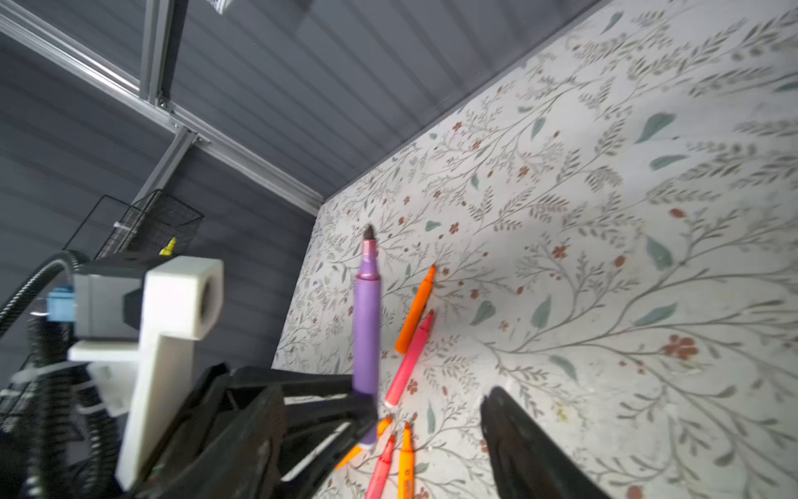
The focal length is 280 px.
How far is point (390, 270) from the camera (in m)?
0.462
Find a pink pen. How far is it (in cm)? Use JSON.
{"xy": [419, 338], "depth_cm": 34.6}
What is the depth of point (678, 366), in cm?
18.4
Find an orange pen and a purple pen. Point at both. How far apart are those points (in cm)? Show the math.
Orange pen: pixel (425, 288), depth ≈ 37.3 cm
Purple pen: pixel (367, 281), depth ≈ 14.3 cm
Gap across the image ≈ 7.4 cm
Depth gap = 37.3 − 14.3 = 23.0 cm
Straight-line distance = √(gap across the image² + depth gap²) = √(7.4² + 23.0²) = 24.2 cm
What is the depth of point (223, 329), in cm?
66.0
